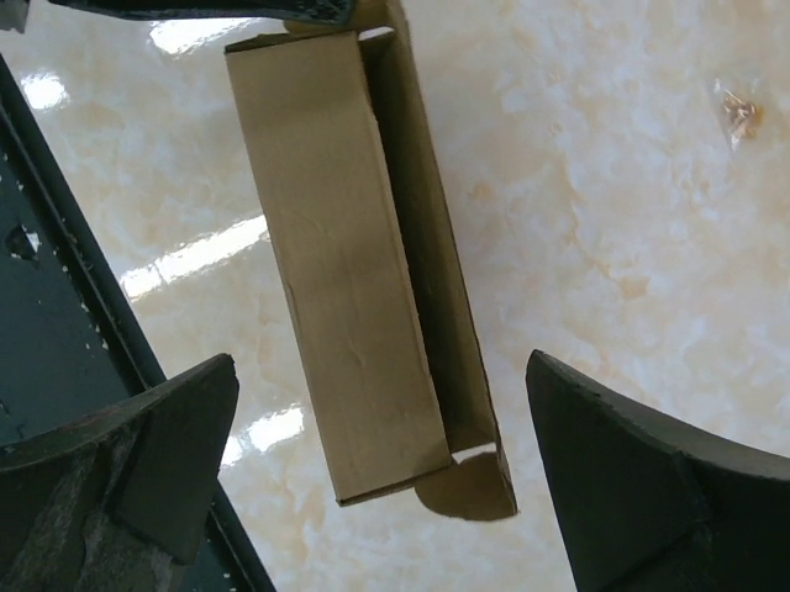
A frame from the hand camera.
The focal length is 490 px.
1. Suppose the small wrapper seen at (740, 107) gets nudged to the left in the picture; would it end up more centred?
yes
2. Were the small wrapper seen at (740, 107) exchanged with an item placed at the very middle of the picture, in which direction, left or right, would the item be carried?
right
